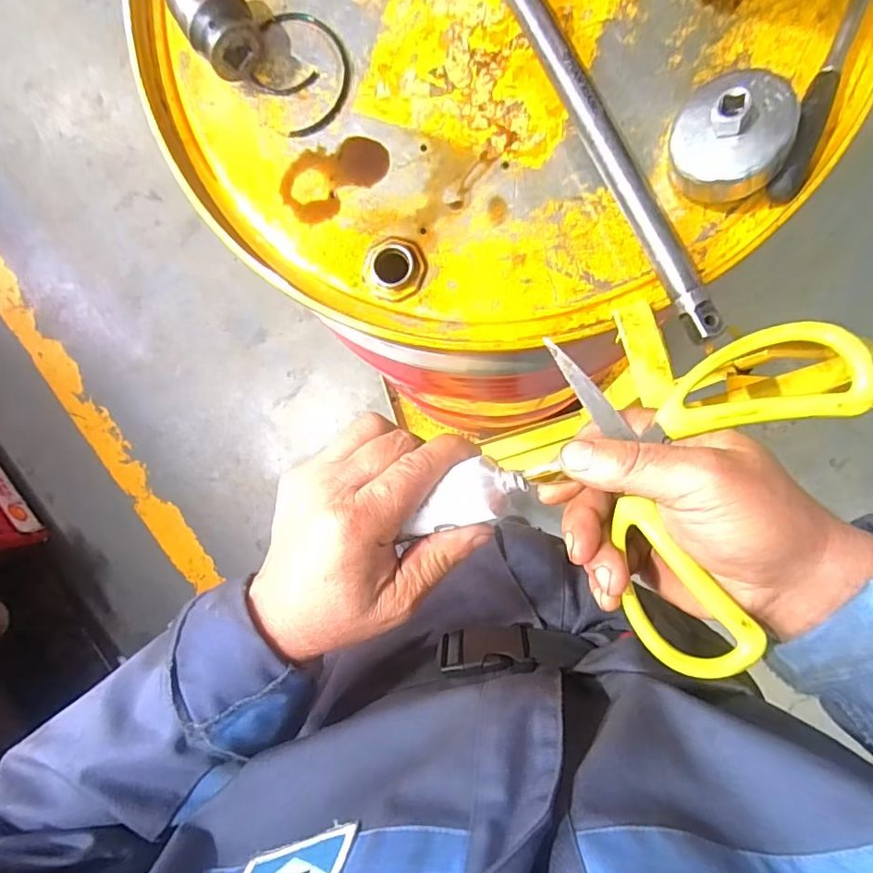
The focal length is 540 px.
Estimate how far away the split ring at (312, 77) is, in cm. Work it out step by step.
Opposite edges: (300, 12), (300, 138)
True span ≈ 10.0 cm
Span in pixels = 138 - 12 = 126 px
Depth = focal length * true span / span in pixels = 540 * 10.0 / 126 = 42.9 cm
